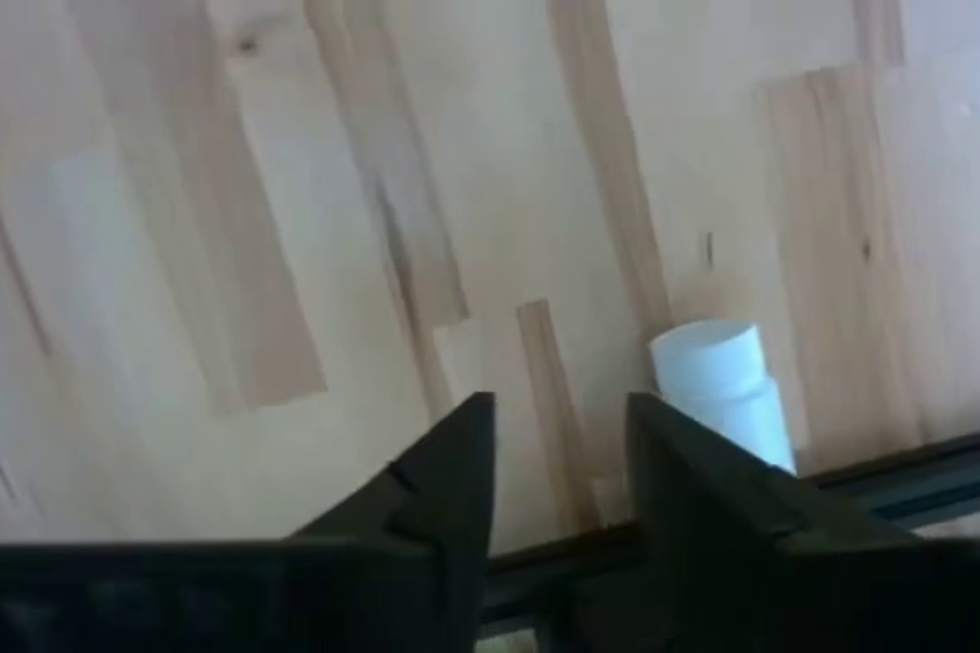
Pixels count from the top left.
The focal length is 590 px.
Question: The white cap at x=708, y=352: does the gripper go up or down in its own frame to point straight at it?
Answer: Down.

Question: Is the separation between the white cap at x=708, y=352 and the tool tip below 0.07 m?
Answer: No.

